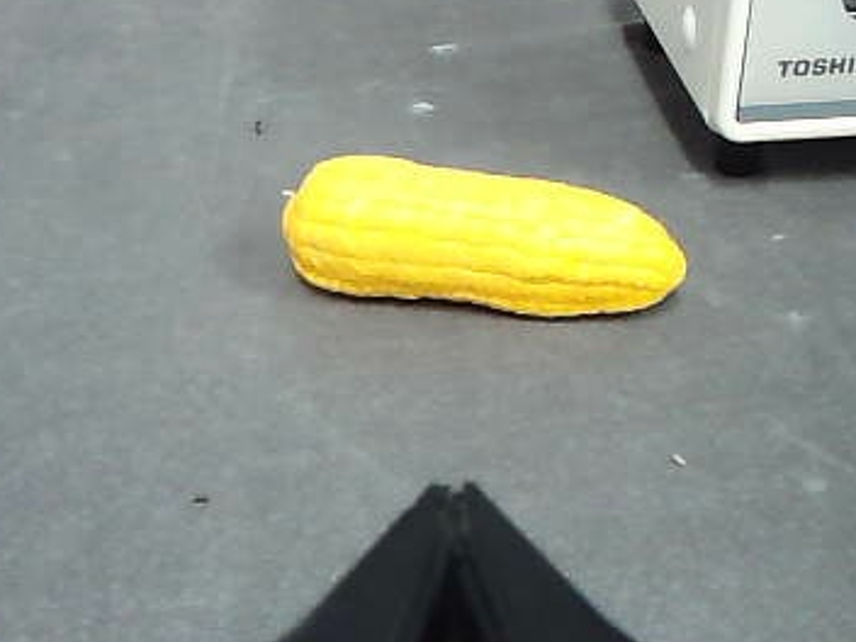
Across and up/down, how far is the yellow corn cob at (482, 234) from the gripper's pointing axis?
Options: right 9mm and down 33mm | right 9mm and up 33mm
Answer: right 9mm and down 33mm
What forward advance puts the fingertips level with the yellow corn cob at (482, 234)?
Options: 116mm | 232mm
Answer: 232mm
